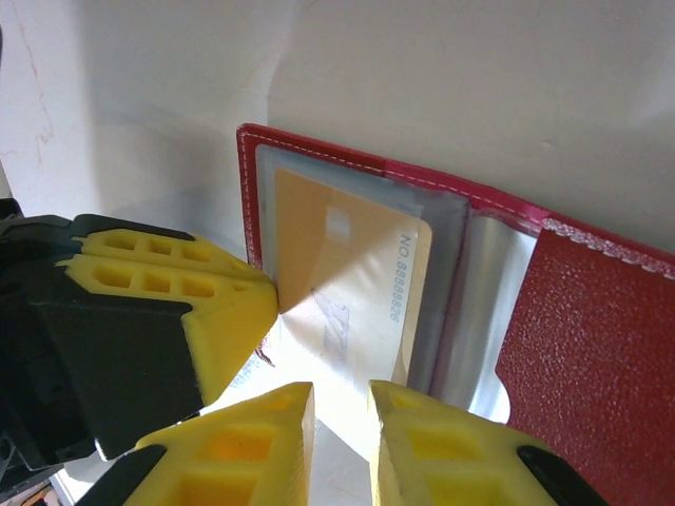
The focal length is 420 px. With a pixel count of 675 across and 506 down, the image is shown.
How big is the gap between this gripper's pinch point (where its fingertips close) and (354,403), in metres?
0.04

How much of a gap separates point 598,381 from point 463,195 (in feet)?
0.16

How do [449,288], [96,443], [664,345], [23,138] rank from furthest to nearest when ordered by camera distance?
1. [23,138]
2. [96,443]
3. [449,288]
4. [664,345]

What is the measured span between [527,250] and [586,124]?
0.03 m

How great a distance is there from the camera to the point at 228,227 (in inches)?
6.91

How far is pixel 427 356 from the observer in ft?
0.35

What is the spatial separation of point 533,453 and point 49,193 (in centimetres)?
42.0

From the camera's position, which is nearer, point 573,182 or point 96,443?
point 573,182

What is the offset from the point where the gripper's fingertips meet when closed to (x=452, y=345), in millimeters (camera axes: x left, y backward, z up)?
(-28, -11, 10)

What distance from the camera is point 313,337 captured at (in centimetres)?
13.8

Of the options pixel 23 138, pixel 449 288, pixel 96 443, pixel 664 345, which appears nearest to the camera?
pixel 664 345

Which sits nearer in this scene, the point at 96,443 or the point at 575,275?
the point at 575,275

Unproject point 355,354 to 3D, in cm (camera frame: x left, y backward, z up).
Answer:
(-0.6, -12.4, -3.0)

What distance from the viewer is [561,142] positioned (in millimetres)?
80

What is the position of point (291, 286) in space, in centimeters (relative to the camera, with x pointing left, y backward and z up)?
(1.4, -13.7, -1.1)

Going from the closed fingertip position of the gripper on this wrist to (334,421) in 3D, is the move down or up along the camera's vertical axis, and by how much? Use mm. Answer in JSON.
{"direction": "down", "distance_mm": 25}

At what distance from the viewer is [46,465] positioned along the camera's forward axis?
0.415 feet

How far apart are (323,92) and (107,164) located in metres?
0.19

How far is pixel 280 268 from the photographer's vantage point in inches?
5.48

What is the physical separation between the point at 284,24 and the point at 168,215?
0.13 metres

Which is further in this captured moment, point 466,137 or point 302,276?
point 302,276

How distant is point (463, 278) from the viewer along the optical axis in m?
0.10

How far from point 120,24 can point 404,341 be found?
182mm

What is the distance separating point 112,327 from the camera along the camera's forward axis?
0.11 meters

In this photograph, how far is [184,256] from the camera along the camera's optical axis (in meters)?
0.15

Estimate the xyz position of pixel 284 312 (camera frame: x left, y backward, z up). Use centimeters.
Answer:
(1.8, -14.6, -2.1)

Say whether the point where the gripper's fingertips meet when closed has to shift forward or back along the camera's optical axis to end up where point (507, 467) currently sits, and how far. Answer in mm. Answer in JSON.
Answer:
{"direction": "back", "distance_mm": 36}
